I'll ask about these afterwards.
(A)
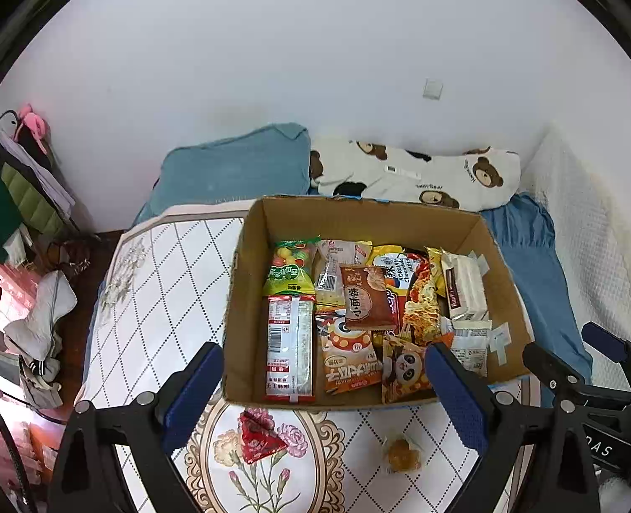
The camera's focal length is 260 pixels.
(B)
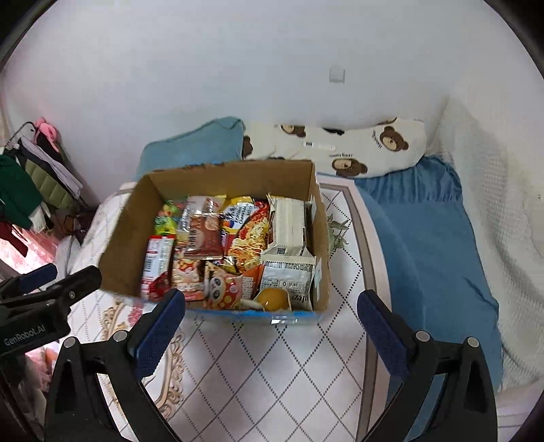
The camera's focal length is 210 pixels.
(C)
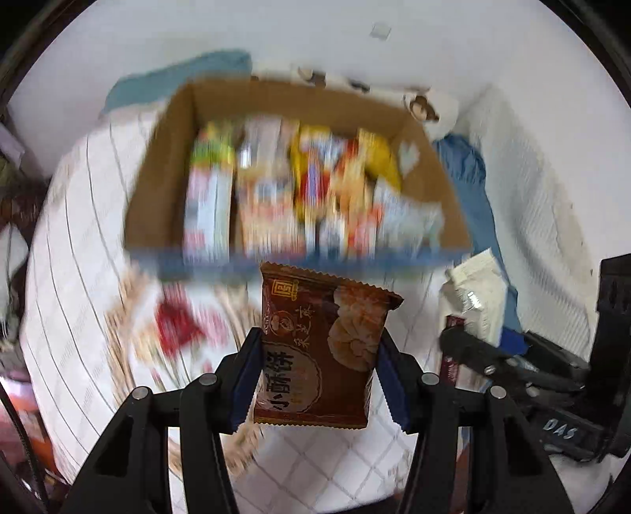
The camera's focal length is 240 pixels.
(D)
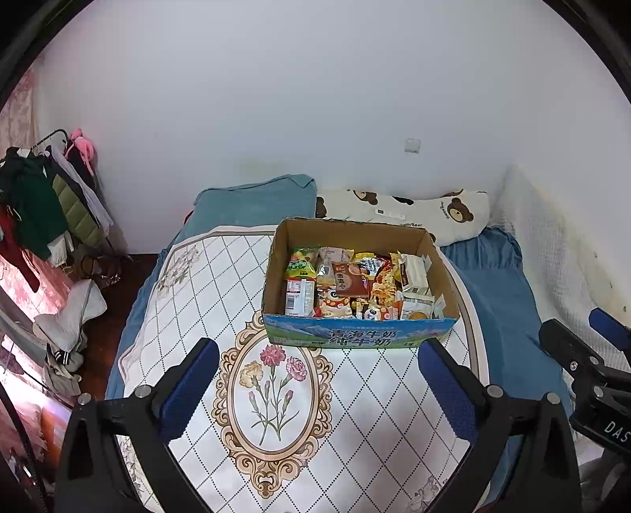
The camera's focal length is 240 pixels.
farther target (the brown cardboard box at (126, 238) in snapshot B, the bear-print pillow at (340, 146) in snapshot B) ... The bear-print pillow
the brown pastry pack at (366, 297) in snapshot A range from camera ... 0.27 m
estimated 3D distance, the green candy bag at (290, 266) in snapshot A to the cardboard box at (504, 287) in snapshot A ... 0.25 m
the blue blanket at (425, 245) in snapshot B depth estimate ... 0.74 m
